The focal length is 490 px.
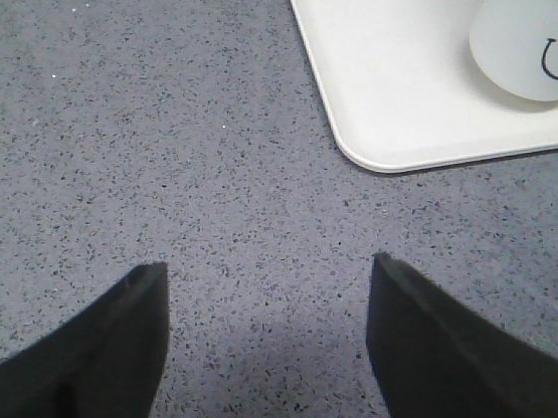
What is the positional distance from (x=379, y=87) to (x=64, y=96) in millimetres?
227

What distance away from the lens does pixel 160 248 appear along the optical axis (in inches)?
11.46

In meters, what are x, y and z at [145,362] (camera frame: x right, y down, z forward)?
(-0.026, 0.030, 0.099)

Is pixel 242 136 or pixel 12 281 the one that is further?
pixel 242 136

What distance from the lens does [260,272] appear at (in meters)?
0.286

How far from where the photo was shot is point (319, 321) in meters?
0.273

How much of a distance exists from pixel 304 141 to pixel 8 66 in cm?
22.8

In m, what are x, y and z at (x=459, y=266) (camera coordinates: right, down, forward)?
(0.104, 0.033, 0.291)

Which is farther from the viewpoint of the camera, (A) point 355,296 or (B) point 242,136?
(B) point 242,136

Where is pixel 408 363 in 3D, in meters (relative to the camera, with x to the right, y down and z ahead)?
(0.025, 0.029, 0.098)

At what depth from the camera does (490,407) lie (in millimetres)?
72

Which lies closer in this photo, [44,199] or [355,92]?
[44,199]

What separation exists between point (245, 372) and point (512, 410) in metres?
0.206

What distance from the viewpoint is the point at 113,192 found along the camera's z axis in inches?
12.16

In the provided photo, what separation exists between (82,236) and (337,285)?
0.152 m

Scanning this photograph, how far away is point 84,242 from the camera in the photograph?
0.957 feet

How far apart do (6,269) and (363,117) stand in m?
0.244

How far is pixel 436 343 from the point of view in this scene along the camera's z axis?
0.284 ft

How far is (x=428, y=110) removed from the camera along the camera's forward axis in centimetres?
34.7

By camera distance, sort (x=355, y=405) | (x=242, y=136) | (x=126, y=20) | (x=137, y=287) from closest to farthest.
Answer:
1. (x=137, y=287)
2. (x=355, y=405)
3. (x=242, y=136)
4. (x=126, y=20)

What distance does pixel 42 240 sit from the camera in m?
0.291

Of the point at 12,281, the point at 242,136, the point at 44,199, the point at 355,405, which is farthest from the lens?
the point at 242,136
